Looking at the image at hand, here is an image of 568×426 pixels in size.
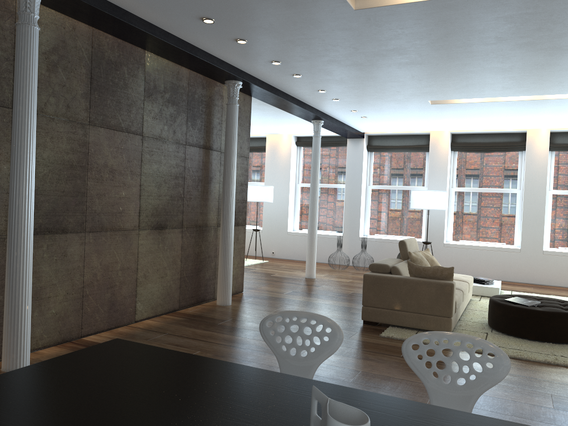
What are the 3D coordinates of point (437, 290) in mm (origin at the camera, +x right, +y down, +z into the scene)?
(1658, 842, 5317)

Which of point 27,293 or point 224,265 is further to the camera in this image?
point 224,265

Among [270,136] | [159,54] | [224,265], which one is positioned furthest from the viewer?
[270,136]

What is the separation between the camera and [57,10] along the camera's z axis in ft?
13.6

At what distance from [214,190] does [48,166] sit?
2560 millimetres

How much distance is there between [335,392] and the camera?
5.42 feet

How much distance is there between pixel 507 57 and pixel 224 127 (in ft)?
11.5

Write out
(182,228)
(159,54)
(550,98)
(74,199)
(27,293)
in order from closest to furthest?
1. (27,293)
2. (74,199)
3. (159,54)
4. (182,228)
5. (550,98)

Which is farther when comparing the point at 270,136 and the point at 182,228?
the point at 270,136

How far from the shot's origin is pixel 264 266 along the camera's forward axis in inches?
409

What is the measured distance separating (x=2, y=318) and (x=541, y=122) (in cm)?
867

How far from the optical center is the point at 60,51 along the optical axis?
426cm

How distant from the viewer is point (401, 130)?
10.4 meters

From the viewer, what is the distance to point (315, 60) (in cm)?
561

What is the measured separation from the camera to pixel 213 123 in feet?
21.0

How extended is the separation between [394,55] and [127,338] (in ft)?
13.0

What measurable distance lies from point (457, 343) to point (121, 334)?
337 cm

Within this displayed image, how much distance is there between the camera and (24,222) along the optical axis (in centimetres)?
370

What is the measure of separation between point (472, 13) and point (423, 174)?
7.01 metres

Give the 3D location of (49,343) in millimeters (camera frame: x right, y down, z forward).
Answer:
(-2054, 1145, 4310)

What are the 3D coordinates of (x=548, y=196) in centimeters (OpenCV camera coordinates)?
(524, -32, 976)

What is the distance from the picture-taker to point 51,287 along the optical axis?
430cm

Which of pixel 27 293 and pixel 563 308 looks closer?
pixel 27 293
